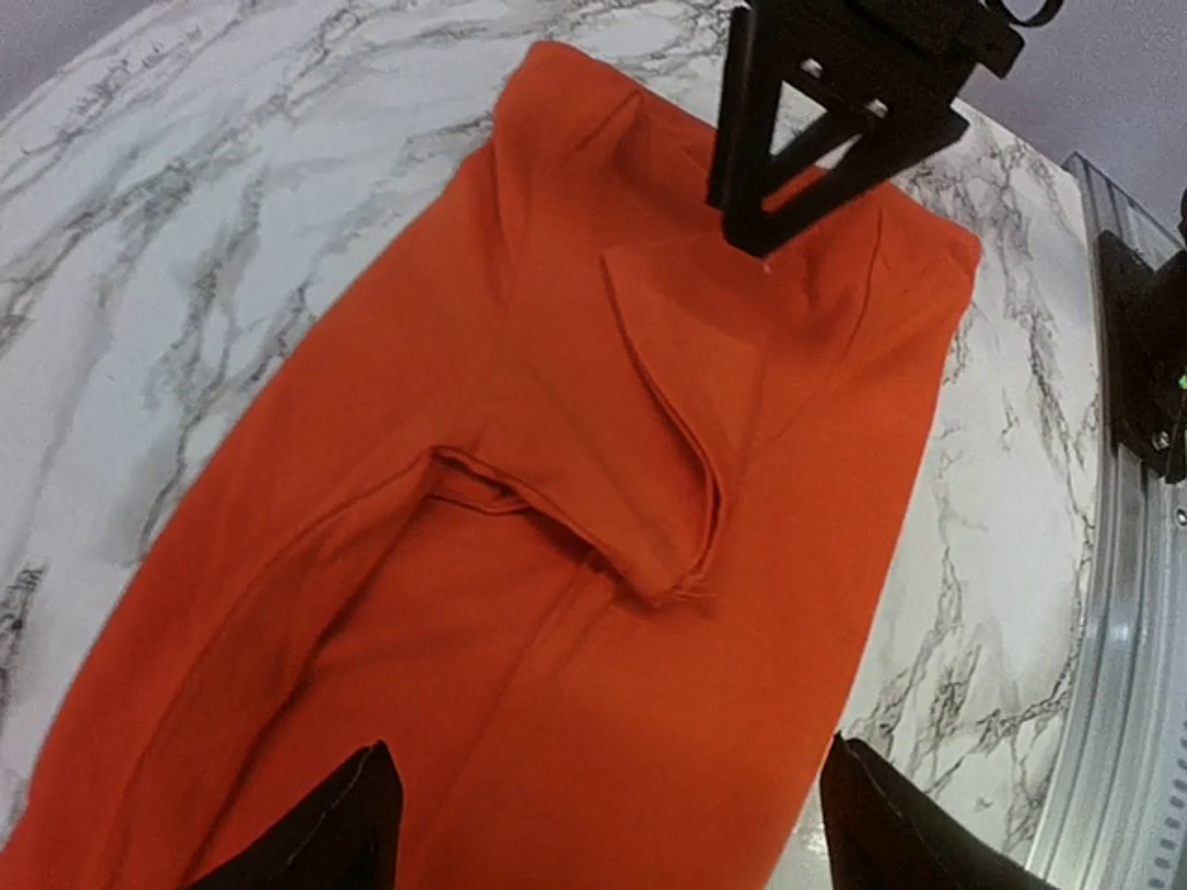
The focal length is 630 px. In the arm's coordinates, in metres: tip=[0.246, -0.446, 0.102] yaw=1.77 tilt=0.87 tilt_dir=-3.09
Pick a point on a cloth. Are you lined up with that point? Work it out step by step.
Cloth: at (522, 520)
Going straight down, the gripper lands at: (565, 757)
Error right in the picture ≈ -0.014 m
Error up in the picture ≈ 0.073 m
Picture right, in the arm's axes = (cos(yaw), sin(yaw)) = (cos(1.77), sin(1.77)) = (-0.198, 0.980)
Picture up, in the arm's axes = (-sin(yaw), cos(yaw)) = (-0.980, -0.198)
Move = error right × picture right + error up × picture up = -0.014 × (-0.198, 0.980) + 0.073 × (-0.980, -0.198) = (-0.069, -0.028) m
Goal = tip + move = (0.246, -0.446) + (-0.069, -0.028) = (0.177, -0.474) m
Distance to move = √((-0.069)² + (-0.028)²) = 0.074 m
Lined up (within 0.02 m)? 0.074 ≥ 0.02, so no
